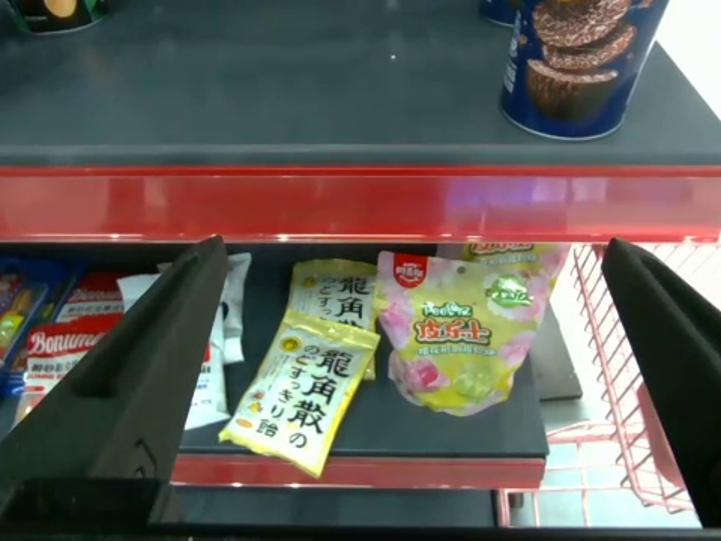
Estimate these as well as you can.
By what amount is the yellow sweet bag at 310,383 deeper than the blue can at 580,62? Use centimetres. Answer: The yellow sweet bag at 310,383 sits 39.4 centimetres further back.
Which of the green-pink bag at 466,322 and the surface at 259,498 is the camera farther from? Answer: It would be the surface at 259,498.
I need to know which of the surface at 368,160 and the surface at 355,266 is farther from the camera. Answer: The surface at 355,266 is more distant.
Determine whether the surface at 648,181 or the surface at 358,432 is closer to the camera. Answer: Looks like the surface at 648,181.
